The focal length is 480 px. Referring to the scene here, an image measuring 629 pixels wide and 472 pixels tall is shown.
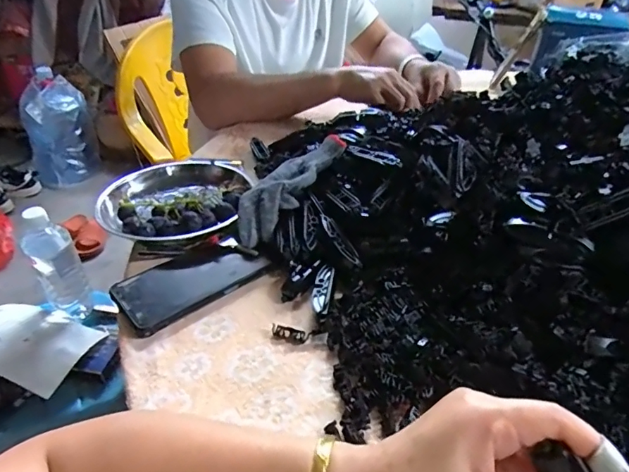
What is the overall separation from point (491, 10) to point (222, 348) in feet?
6.383

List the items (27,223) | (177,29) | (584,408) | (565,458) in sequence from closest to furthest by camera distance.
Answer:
(565,458)
(584,408)
(27,223)
(177,29)

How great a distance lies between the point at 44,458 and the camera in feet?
0.919

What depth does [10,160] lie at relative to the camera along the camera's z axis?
2.487m

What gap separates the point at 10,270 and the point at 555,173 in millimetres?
1897

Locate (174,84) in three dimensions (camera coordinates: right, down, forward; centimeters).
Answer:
(-44.8, -48.4, 150.1)

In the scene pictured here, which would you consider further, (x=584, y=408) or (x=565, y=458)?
(x=584, y=408)

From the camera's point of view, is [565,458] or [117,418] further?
[117,418]

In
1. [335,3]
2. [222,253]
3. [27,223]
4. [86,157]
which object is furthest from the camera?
[86,157]

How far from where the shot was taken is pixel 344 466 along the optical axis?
24.2 cm

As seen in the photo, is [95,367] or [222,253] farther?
[95,367]

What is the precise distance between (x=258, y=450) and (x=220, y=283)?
23.6 cm

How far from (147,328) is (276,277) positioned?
137 millimetres

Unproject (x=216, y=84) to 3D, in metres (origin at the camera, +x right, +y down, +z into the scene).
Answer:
(-0.175, -0.270, 0.840)

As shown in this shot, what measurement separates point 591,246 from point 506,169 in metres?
0.105

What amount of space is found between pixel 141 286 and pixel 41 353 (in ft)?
1.145

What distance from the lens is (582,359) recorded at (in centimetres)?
37.7

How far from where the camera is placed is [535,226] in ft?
1.398

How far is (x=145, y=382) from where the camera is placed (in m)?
0.391

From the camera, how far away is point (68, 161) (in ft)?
7.600

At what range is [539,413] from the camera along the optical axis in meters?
0.219

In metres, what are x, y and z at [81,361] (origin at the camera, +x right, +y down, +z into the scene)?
(-0.355, 0.191, 0.715)

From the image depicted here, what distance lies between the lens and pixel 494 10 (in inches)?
74.90
